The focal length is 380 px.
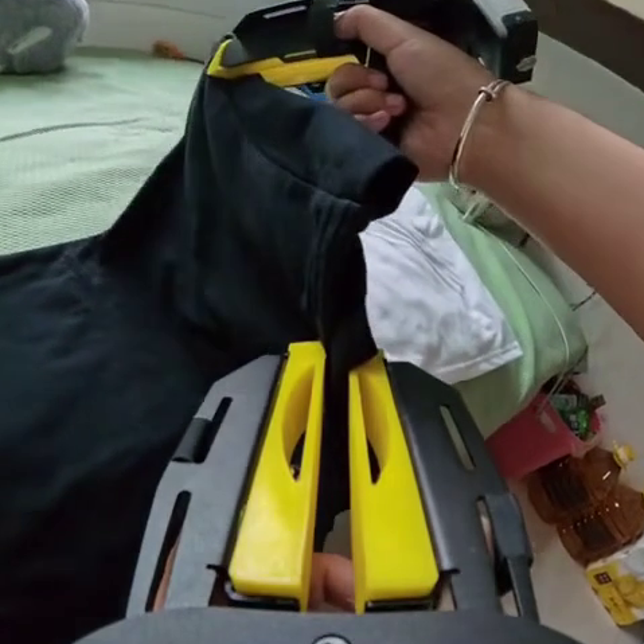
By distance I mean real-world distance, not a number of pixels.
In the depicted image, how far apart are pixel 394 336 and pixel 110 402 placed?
36.9cm

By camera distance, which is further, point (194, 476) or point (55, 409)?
point (55, 409)

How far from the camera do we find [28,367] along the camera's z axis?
1.103ft

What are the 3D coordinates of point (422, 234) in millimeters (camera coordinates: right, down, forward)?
(200, -178, 733)

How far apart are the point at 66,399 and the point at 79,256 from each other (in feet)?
0.697

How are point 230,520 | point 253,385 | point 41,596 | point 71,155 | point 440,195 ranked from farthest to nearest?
point 440,195, point 71,155, point 41,596, point 253,385, point 230,520

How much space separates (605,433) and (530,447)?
0.356 m

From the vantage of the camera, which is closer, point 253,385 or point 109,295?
point 253,385

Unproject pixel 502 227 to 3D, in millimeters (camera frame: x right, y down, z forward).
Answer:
(660, -362, 1284)

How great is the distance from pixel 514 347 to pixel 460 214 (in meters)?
0.677

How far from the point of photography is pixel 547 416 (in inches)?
43.88

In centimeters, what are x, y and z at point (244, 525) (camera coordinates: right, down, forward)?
(-1.6, 4.0, 6.8)

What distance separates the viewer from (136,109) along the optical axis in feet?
3.062

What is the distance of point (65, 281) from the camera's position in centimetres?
42.2

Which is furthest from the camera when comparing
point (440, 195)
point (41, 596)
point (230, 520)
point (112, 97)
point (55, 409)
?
point (440, 195)

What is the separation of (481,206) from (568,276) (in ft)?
1.496

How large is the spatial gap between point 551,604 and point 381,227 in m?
1.499

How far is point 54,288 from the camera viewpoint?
40.9 cm

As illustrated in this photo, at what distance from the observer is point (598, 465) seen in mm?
1108

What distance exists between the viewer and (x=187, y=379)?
0.402 metres

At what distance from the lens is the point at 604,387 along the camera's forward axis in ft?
3.890

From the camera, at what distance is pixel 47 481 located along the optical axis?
0.909ft

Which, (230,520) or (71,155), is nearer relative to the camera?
(230,520)
